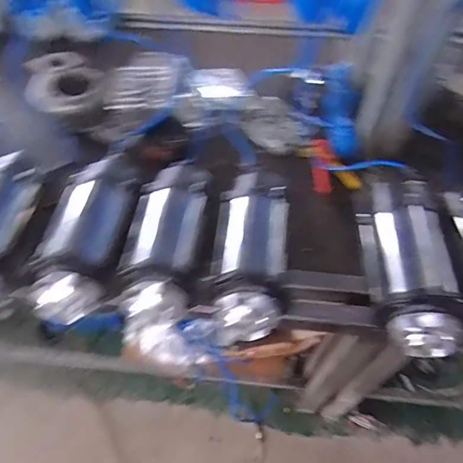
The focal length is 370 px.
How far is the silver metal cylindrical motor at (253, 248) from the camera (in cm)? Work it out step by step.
Edge pixels: (251, 170), (249, 342)
Physical size: about 30.5 cm
Size in the image = sqrt((251 - 249)^2 + (342 - 170)^2) = 172 px
Depth = focal length * physical size / size in the image = 370 * 30.5 / 172 = 65.6 cm
